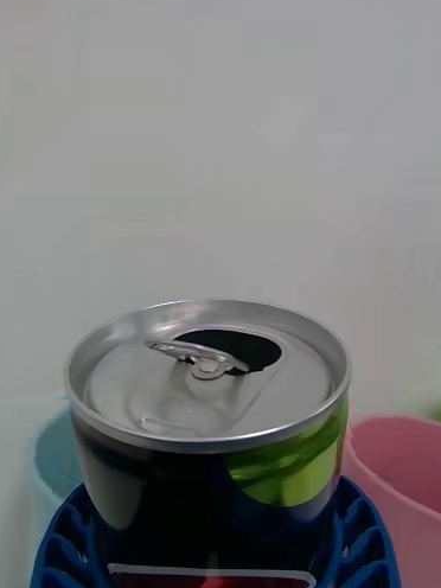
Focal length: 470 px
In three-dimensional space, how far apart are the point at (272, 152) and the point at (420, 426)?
The estimated distance from the point at (420, 426) to the point at (272, 152) is 0.287 meters.
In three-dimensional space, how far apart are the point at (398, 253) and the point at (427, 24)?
The estimated distance from the point at (427, 24) to the point at (398, 253) is 0.194 meters.
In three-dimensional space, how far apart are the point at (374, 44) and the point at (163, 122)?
The estimated distance from the point at (163, 122) to the point at (374, 44) is 0.192 meters.
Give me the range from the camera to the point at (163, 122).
Along the camera's viewing axis, the point at (163, 122) is 0.351 meters out.
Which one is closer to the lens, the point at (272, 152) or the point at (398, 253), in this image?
In this photo, of the point at (272, 152) and the point at (398, 253), the one closer to the camera is the point at (272, 152).
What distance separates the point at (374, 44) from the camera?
The photo places the point at (374, 44) at a depth of 0.396 meters.
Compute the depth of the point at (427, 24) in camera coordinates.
The z-distance from the camera to the point at (427, 24) is 0.409 meters.
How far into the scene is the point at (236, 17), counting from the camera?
The z-distance from the camera to the point at (236, 17) is 0.354 meters.
